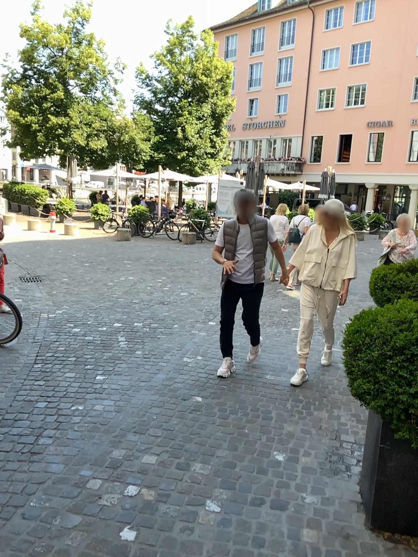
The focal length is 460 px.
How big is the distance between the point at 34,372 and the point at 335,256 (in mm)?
2931

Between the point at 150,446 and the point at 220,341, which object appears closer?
the point at 150,446

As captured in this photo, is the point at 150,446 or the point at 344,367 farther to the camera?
the point at 150,446

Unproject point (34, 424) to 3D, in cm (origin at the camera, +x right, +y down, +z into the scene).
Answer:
(-124, 104, 328)

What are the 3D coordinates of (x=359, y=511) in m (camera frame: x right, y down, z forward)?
(0.79, 1.24, 2.45)

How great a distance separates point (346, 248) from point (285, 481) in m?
2.24

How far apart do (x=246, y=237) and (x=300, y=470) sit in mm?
2066

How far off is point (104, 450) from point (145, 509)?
2.15 feet

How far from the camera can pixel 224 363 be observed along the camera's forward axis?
14.1 feet

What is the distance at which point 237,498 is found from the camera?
255cm

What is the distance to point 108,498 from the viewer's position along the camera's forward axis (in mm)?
2486

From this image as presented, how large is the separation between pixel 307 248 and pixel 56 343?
2.81m

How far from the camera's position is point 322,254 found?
4262 millimetres

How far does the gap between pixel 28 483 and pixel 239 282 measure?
2367mm

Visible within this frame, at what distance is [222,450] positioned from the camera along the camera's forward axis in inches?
120

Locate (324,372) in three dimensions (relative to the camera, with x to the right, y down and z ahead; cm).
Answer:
(112, 93, 455)

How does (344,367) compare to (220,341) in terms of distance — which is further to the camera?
(220,341)

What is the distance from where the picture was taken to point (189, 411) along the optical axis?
361cm

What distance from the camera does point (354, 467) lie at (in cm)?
290

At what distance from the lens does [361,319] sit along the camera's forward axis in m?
2.46

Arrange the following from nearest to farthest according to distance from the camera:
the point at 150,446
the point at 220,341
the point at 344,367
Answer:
1. the point at 344,367
2. the point at 150,446
3. the point at 220,341

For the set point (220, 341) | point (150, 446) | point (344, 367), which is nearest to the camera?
point (344, 367)

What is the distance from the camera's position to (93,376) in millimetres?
4191
